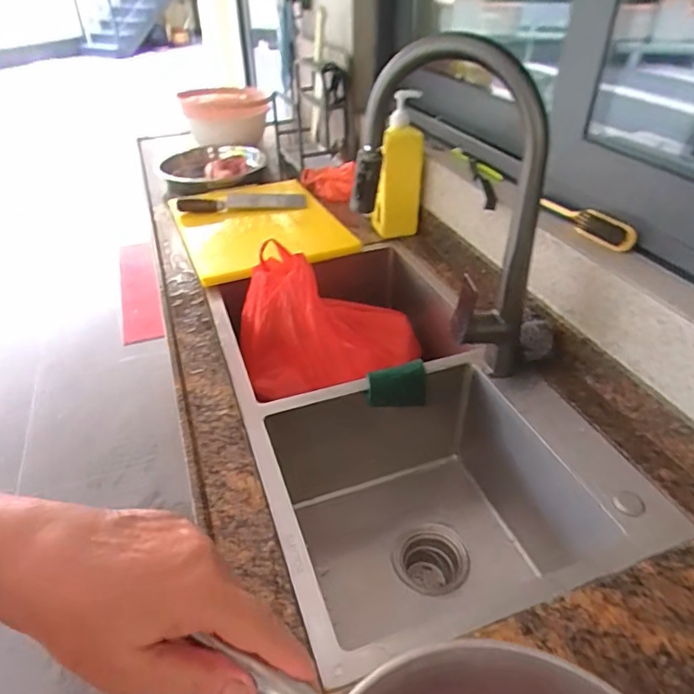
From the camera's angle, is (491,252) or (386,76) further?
(491,252)

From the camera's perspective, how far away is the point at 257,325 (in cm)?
104.5

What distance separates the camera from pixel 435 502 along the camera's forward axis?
876 millimetres

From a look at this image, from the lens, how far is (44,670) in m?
1.176

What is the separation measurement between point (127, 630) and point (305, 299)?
80.3 centimetres

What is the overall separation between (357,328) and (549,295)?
0.375 metres

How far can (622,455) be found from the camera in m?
0.681

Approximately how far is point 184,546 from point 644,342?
2.091ft

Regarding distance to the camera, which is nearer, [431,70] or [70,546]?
[70,546]

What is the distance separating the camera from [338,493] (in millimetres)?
890

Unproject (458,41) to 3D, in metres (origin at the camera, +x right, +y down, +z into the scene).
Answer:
(0.184, -0.504, 0.872)

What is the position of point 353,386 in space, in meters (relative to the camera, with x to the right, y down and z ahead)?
(0.010, 0.060, 0.799)

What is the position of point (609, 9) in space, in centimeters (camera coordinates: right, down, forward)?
(37.9, -48.7, 76.3)

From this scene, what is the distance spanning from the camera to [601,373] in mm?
777

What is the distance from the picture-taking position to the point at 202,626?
10.46 inches

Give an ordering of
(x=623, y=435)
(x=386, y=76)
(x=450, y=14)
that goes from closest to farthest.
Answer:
(x=623, y=435) < (x=386, y=76) < (x=450, y=14)

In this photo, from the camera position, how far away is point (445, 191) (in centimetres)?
123.7

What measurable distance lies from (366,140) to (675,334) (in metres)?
0.529

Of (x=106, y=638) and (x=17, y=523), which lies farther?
(x=17, y=523)

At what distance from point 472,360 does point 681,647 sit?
1.629ft

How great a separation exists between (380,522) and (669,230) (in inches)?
24.42

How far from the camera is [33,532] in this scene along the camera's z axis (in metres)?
0.271

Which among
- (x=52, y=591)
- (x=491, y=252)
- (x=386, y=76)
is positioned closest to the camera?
(x=52, y=591)
